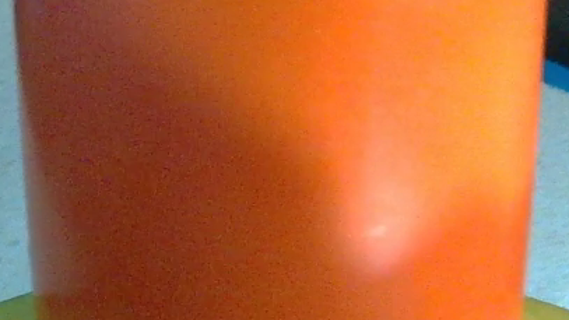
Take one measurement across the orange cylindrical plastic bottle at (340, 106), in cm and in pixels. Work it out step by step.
Actual span ≈ 4.9 cm
Endpoints: (23, 106), (537, 106)
Apparent span = 537 − 23 = 514 px
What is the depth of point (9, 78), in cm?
46.2
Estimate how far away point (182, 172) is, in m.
0.04
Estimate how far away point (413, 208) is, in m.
0.05
